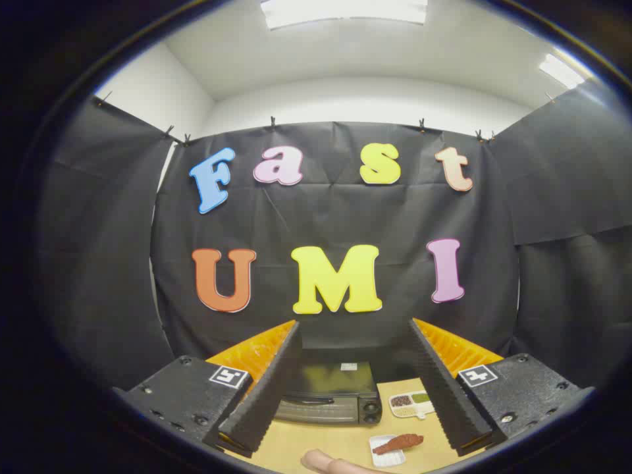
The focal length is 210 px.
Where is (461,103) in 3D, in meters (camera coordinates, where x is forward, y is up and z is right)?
(1.275, 1.565, 1.326)

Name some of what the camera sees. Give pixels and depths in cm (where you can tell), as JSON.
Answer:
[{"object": "wooden table", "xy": [323, 441]}, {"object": "white divided tray", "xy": [411, 403]}, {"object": "black toaster oven", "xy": [330, 392], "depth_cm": 39.8}, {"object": "small white plate", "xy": [387, 456]}]

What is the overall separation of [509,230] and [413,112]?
4.368 feet

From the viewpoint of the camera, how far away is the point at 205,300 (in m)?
0.800

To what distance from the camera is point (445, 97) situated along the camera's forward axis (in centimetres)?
131.6

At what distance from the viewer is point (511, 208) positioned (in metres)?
0.689

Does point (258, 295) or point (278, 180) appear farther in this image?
point (278, 180)

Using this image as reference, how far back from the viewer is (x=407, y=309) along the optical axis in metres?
0.727

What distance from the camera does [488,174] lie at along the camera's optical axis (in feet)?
2.507

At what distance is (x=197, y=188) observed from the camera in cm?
92.8

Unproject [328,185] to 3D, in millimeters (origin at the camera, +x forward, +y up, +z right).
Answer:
(883, 253, 47)

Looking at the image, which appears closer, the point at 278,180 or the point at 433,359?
the point at 433,359

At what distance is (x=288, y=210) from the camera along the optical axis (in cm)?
86.9

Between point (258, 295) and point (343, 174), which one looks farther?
point (343, 174)

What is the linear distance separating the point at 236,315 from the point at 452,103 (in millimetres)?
2469

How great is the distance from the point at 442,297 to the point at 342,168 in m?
0.769

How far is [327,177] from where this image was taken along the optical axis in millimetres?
892

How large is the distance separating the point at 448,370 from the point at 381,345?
0.791 metres
